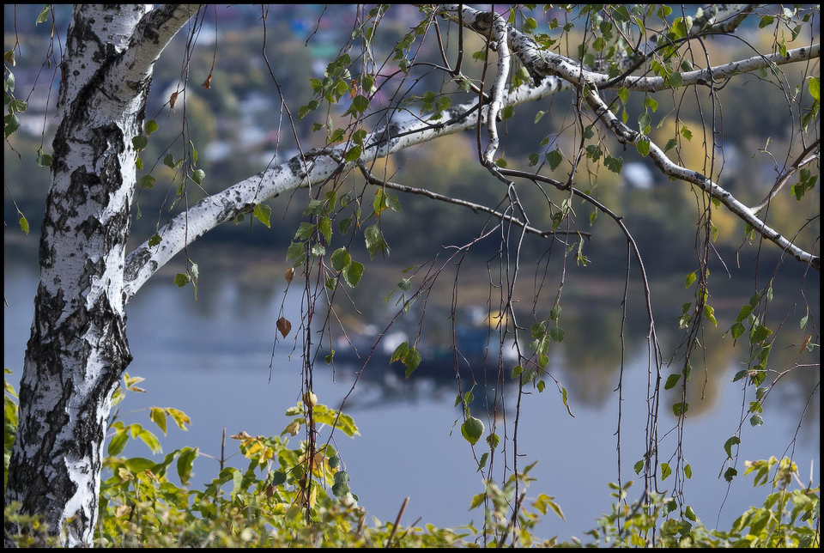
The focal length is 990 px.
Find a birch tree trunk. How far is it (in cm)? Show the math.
Pixel: (82, 266)
Opposite edges: (52, 532), (117, 9)
Size in the image = sqrt((117 - 52)^2 + (532 - 9)^2) = 527 px
True size: about 96.8 cm
Depth = focal length * true size / size in the image = 990 * 96.8 / 527 = 181.8 cm
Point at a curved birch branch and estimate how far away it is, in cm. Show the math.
Pixel: (299, 177)
Opposite edges: (128, 256), (557, 77)
Size in the image = sqrt((557 - 128)^2 + (256 - 77)^2) = 465 px
True size: about 94.0 cm
Depth = focal length * true size / size in the image = 990 * 94.0 / 465 = 200.1 cm
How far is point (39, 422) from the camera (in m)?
1.817
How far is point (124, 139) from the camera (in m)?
1.839
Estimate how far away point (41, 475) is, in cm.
180.7
